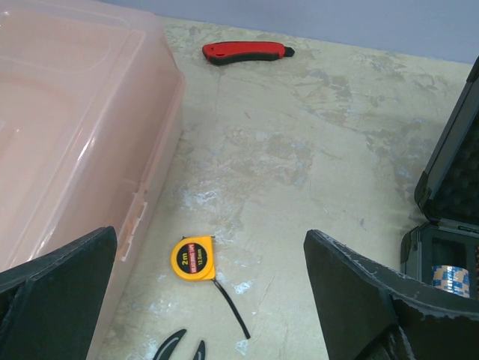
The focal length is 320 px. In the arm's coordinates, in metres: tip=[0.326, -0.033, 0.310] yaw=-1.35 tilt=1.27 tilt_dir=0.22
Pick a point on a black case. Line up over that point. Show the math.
Black case: at (478, 184)
Going straight down, the gripper lands at: (221, 297)
Error right in the image: about 0.318 m
Error up in the image: about 0.122 m
Image right, in the arm's axes = (cos(yaw), sin(yaw)) = (cos(-1.35), sin(-1.35)) = (0.219, -0.976)
Image up, in the arm's axes = (-sin(yaw), cos(yaw)) = (0.976, 0.219)
Move = error right * image right + error up * image up = 0.318 * (0.219, -0.976) + 0.122 * (0.976, 0.219) = (0.189, -0.284) m
Goal = tip + move = (0.326, -0.033) + (0.189, -0.284) = (0.515, -0.317) m
Distance to move = sqrt(0.189^2 + (-0.284)^2) = 0.341 m
Lined up to begin with (within 0.02 m)? 0.341 >= 0.02, so no
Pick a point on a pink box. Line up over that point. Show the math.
Pink box: at (43, 118)
Going straight down, the gripper lands at: (221, 297)
Error right in the image: about -0.149 m
Error up in the image: about 0.125 m
Image right, in the arm's axes = (cos(yaw), sin(yaw)) = (cos(-1.35), sin(-1.35)) = (0.219, -0.976)
Image up, in the arm's axes = (-sin(yaw), cos(yaw)) = (0.976, 0.219)
Move = error right * image right + error up * image up = -0.149 * (0.219, -0.976) + 0.125 * (0.976, 0.219) = (0.089, 0.173) m
Goal = tip + move = (0.326, -0.033) + (0.089, 0.173) = (0.415, 0.140) m
Distance to move = sqrt(0.089^2 + 0.173^2) = 0.195 m
Lined up to begin with (within 0.02 m)? 0.195 >= 0.02, so no
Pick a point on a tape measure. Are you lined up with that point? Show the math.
Tape measure: at (191, 254)
Going straight down, the gripper lands at: (221, 297)
Error right in the image: about -0.038 m
Error up in the image: about 0.051 m
Image right, in the arm's axes = (cos(yaw), sin(yaw)) = (cos(-1.35), sin(-1.35)) = (0.219, -0.976)
Image up, in the arm's axes = (-sin(yaw), cos(yaw)) = (0.976, 0.219)
Move = error right * image right + error up * image up = -0.038 * (0.219, -0.976) + 0.051 * (0.976, 0.219) = (0.041, 0.048) m
Goal = tip + move = (0.326, -0.033) + (0.041, 0.048) = (0.367, 0.015) m
Distance to move = sqrt(0.041^2 + 0.048^2) = 0.063 m
Lined up (within 0.02 m)? 0.063 >= 0.02, so no
